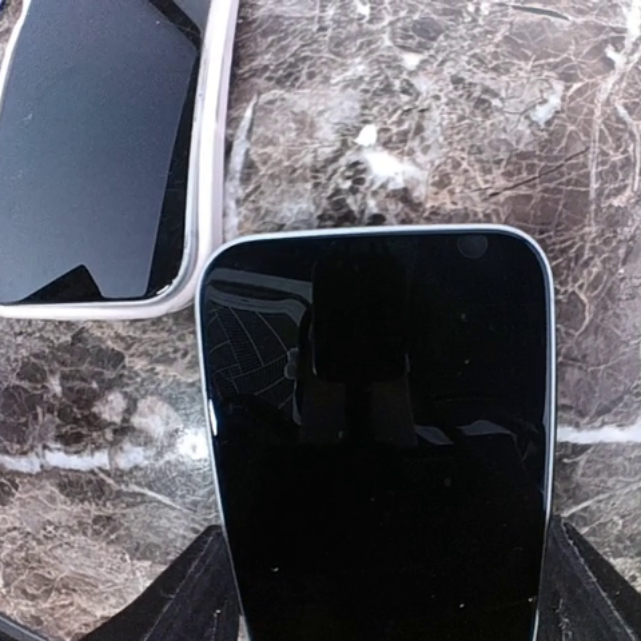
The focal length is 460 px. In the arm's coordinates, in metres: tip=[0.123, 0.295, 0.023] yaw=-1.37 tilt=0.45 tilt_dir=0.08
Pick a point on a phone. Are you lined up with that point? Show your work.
Phone: pixel (377, 359)
Where the gripper would land: (388, 553)
Offset right in the image ≈ -0.002 m
Offset up in the image ≈ 0.044 m
Image right, in the arm's axes = (cos(yaw), sin(yaw)) = (cos(-1.37), sin(-1.37)) = (0.199, -0.980)
Image up, in the arm's axes = (-sin(yaw), cos(yaw)) = (0.980, 0.199)
Move = offset right × image right + offset up × image up = -0.002 × (0.199, -0.980) + 0.044 × (0.980, 0.199) = (0.043, 0.011) m
New position = tip + move = (0.123, 0.295) + (0.043, 0.011) = (0.166, 0.306) m
Length of the move = √(0.043² + 0.011²) = 0.044 m
Lined up (within 0.02 m)? 0.044 ≥ 0.02, so no
